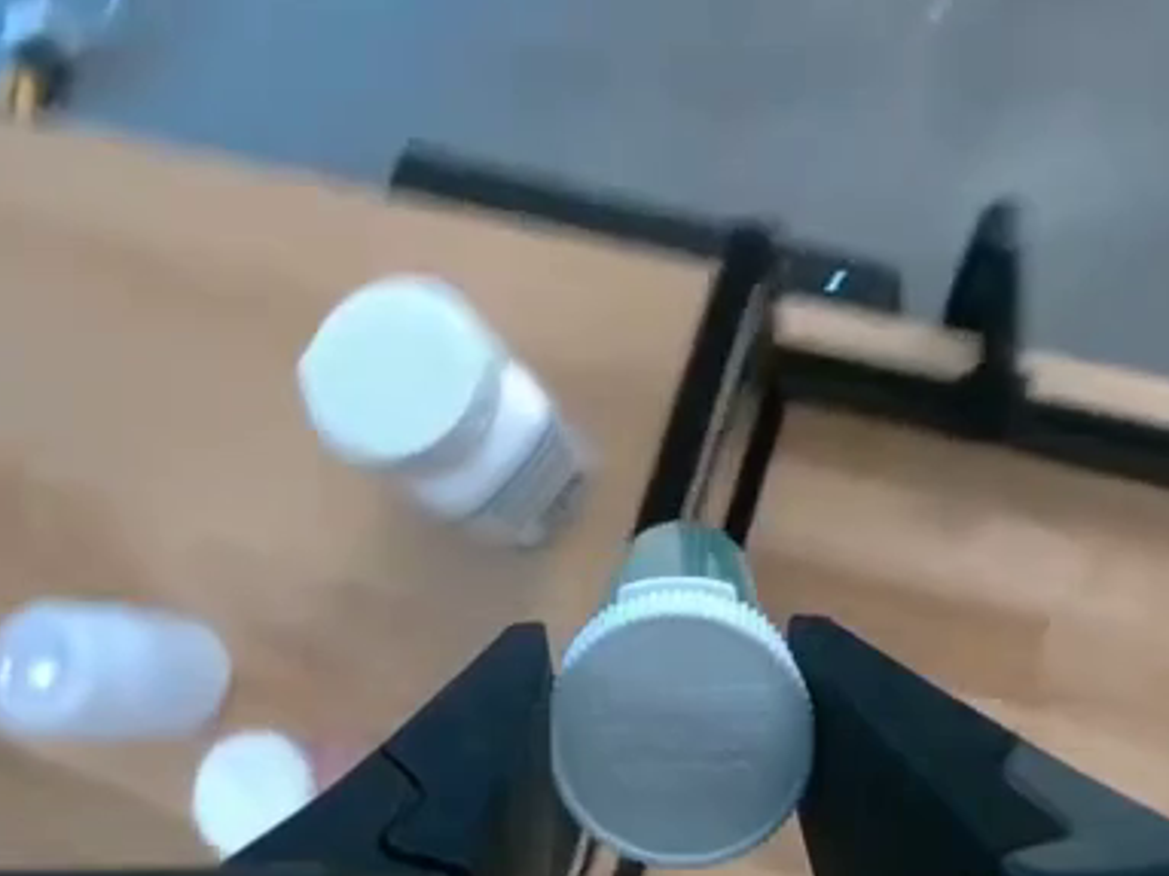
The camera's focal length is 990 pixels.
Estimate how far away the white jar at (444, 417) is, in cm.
21.0
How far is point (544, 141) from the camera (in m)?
1.449
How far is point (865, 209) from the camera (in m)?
1.340
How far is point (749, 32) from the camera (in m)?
1.430
